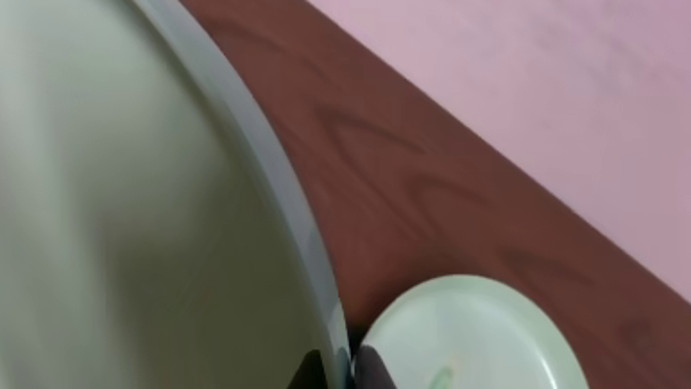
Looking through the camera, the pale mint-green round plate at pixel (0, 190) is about 12.6 cm away.
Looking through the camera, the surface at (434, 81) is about 52.0 cm away.
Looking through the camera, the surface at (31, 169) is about 12.1 cm away.
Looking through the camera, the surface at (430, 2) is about 47.0 cm away.
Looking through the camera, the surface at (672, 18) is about 41.9 cm away.
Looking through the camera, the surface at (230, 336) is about 11.0 cm away.
